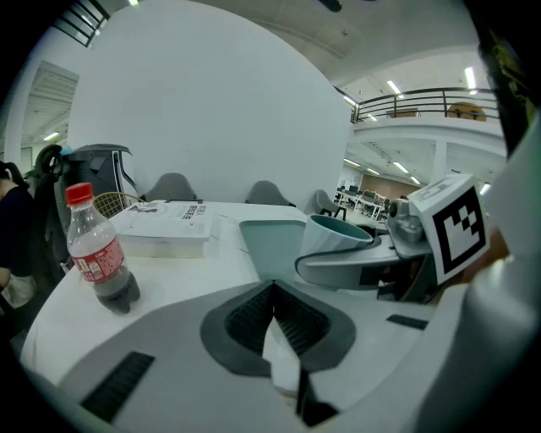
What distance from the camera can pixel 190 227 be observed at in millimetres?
230

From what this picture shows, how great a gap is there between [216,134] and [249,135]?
1.065 ft

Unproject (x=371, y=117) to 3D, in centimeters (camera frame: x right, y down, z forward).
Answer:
(318.2, -314.1, 281.1)

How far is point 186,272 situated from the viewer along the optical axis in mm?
183

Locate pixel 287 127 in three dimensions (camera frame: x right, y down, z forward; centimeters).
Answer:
(18.4, -97.3, 121.5)

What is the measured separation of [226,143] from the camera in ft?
3.679

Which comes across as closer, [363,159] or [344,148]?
[344,148]

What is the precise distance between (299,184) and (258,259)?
140.1 cm

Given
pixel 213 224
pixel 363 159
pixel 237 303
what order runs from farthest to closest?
pixel 363 159 → pixel 213 224 → pixel 237 303

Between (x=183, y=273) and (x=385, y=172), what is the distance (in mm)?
7325

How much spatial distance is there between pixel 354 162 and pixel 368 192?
1.525 m

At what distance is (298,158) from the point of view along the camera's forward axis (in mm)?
1387

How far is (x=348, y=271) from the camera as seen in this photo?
0.311 ft

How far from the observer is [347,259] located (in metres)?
0.100

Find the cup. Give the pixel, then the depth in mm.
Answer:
(334, 237), 118 mm

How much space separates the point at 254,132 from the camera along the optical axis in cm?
115.2

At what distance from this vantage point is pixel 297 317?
71 mm

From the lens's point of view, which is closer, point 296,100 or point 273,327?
point 273,327
